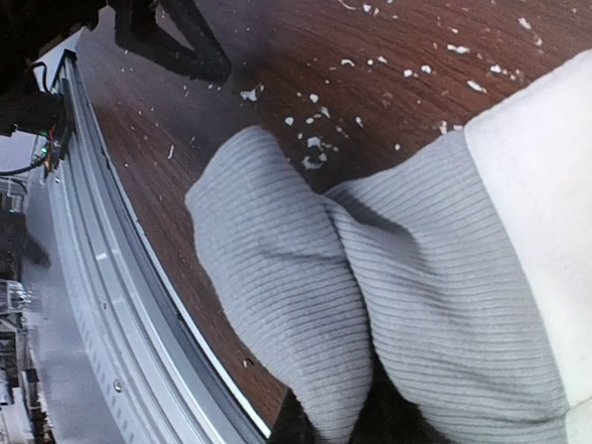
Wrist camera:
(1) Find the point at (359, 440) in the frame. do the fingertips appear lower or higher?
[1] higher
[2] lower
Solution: 1
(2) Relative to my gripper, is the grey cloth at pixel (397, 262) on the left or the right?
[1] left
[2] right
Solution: 2
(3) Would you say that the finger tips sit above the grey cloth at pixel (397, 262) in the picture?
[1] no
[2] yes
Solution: 1
